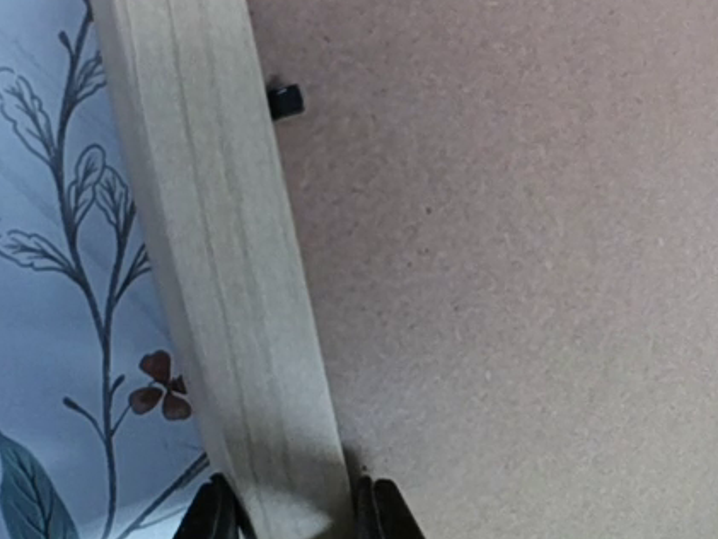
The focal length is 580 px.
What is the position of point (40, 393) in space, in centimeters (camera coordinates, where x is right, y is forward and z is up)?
(-5.4, 8.8, -2.2)

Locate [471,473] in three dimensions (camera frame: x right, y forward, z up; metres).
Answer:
(0.026, 0.124, -0.046)

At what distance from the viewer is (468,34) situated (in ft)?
0.350

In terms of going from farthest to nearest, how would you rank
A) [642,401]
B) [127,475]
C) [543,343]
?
[642,401], [543,343], [127,475]

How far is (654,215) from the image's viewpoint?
0.140m

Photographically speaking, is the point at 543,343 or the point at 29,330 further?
the point at 543,343

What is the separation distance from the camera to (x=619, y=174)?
131 mm

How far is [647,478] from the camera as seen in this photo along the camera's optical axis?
16.2cm

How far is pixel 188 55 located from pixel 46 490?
80mm

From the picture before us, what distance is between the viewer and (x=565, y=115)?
0.395 feet

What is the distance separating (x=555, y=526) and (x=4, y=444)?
0.134 metres

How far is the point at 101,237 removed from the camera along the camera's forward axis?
0.090 m

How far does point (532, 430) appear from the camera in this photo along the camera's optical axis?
13.0 centimetres

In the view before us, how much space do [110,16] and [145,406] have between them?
0.067 m

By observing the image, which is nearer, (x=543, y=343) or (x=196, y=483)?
(x=196, y=483)

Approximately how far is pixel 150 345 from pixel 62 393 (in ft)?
0.060

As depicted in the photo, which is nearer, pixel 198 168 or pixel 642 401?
pixel 198 168

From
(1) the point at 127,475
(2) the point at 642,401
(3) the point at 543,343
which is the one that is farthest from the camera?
(2) the point at 642,401

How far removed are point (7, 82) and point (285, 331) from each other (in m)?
0.060

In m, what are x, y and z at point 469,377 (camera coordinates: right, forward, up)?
(0.023, 0.118, -0.022)

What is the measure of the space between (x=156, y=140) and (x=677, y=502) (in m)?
0.205

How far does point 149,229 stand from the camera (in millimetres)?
84

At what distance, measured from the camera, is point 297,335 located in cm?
8.7
